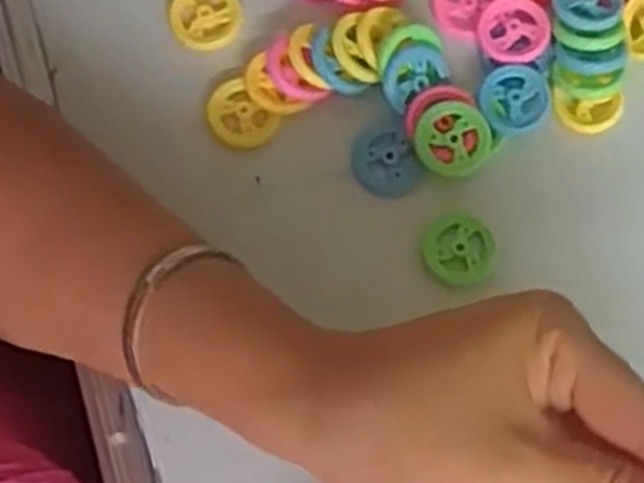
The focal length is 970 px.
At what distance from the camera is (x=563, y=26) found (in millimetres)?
385

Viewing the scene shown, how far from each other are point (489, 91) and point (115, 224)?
6.02 inches

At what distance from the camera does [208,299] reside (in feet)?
1.014

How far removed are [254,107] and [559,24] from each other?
0.420 ft

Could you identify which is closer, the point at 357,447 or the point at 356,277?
the point at 357,447

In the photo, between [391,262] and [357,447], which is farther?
[391,262]

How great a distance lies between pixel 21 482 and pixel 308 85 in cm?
17.9

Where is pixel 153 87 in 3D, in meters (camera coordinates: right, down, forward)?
(-0.069, -0.063, 0.415)

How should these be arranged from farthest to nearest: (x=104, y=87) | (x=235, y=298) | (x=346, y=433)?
(x=104, y=87) > (x=235, y=298) > (x=346, y=433)

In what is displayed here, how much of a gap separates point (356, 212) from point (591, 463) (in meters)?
0.156

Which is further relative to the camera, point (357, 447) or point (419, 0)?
point (419, 0)

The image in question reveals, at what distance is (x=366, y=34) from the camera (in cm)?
39.2

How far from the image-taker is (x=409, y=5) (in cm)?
39.7

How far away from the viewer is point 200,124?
406 millimetres

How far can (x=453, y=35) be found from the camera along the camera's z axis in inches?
15.67

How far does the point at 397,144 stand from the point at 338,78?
1.42 inches

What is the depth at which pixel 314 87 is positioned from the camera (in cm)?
39.5

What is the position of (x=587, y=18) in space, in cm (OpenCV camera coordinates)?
(10.6, -9.0, 38.2)

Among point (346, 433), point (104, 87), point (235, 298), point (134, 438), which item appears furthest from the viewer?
point (104, 87)

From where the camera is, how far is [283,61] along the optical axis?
1.306 ft

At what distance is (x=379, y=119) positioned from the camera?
1.277 feet

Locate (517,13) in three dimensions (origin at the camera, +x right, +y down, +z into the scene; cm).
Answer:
(8.0, -9.3, 39.2)

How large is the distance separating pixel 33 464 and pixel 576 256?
0.212 meters
